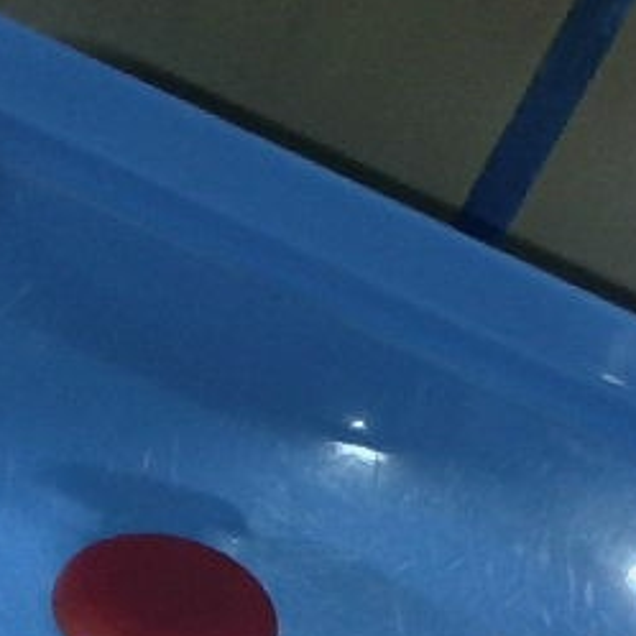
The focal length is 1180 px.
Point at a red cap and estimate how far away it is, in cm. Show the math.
Position in the image: (162, 614)
Endpoints: (57, 616), (274, 616)
Size in pixels = 274 - 57 = 217 px
Actual size ≈ 3.6 cm
Depth = focal length · actual size / size in pixels = 1180 · 3.6 / 217 = 19.6 cm
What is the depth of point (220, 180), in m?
0.196
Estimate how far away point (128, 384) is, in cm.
23.0
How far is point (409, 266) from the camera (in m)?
0.199
